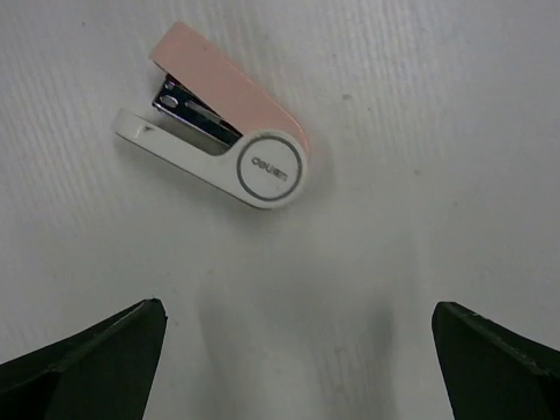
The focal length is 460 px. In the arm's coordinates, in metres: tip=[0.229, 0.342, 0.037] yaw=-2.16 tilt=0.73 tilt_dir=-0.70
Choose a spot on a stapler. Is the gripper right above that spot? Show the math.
Stapler: pixel (226, 115)
Where the gripper would land: (289, 289)
Error right in the picture: about -0.022 m
Error up in the picture: about 0.063 m
Picture right, in the arm's axes = (cos(yaw), sin(yaw)) = (cos(-2.16), sin(-2.16)) = (-0.556, -0.831)
Picture up, in the arm's axes = (-sin(yaw), cos(yaw)) = (0.831, -0.556)
Move = error right * picture right + error up * picture up = -0.022 * (-0.556, -0.831) + 0.063 * (0.831, -0.556) = (0.065, -0.017) m
New position = tip + move = (0.229, 0.342) + (0.065, -0.017) = (0.294, 0.325) m
Distance to move = sqrt(0.065^2 + (-0.017)^2) = 0.067 m
Lined up (within 0.02 m)? 0.067 >= 0.02, so no
